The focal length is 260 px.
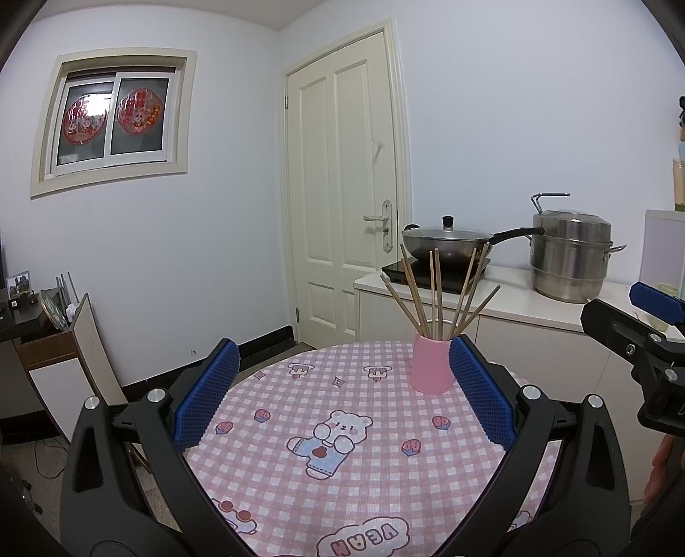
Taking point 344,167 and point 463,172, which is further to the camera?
point 344,167

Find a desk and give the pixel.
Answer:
(26, 317)

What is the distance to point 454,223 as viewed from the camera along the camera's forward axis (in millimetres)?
1045

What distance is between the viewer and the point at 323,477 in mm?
242

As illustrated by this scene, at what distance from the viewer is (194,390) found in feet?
0.232

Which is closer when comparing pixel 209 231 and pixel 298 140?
pixel 209 231

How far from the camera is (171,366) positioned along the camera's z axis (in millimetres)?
1303

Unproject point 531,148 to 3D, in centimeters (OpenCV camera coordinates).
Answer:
(71.3, -44.1, 75.5)

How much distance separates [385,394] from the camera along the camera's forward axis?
1.325ft

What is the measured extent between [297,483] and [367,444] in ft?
0.361

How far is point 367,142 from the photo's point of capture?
1245 millimetres

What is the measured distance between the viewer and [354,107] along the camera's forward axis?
1245mm

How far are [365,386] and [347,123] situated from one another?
4.297 feet

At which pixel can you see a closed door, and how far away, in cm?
(347, 184), 138.6 cm

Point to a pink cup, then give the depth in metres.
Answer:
(430,365), 0.379 metres

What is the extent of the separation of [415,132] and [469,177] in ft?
1.064

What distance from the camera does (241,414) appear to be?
350 millimetres

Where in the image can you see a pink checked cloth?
[300, 450]

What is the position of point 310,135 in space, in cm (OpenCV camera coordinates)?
(-21.1, -79.7, 149.8)

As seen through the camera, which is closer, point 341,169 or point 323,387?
point 323,387

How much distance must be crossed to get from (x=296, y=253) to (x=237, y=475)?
5.227ft
